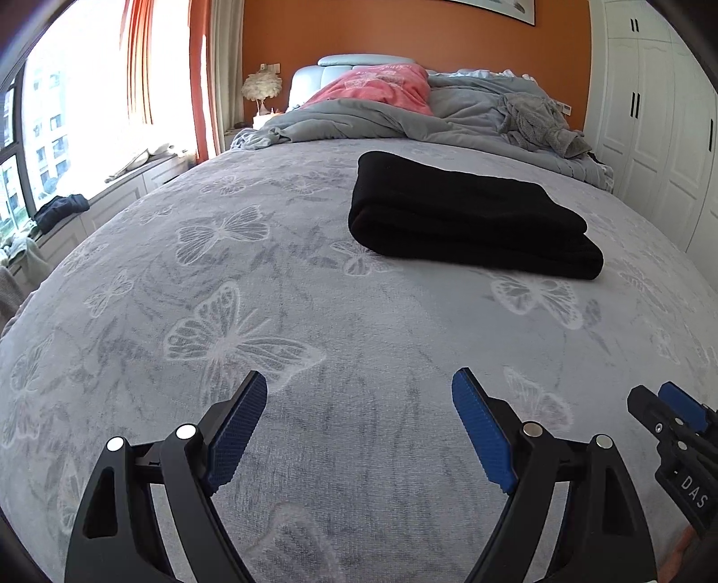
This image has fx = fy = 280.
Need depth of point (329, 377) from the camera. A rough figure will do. 16 cm
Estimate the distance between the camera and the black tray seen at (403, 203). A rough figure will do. I can't see the black tray here.
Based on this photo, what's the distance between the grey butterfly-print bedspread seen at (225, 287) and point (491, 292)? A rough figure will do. 23 cm
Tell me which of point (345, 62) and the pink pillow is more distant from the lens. point (345, 62)
